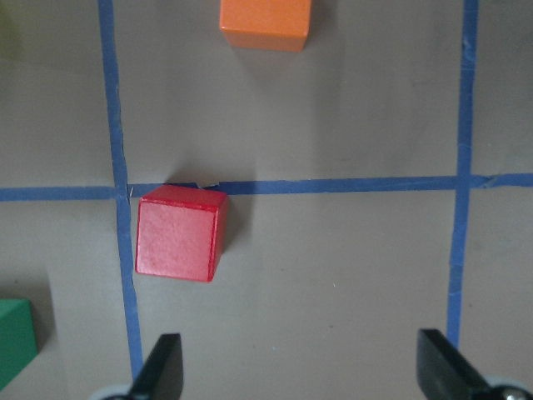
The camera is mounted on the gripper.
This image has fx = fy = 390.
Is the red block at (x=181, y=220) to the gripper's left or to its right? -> left
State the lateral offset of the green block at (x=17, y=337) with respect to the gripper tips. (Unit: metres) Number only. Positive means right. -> -0.195
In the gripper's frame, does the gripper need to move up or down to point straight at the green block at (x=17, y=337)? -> down
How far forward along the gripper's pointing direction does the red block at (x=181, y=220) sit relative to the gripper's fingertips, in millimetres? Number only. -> 78
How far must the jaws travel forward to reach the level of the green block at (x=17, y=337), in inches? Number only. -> 4.5
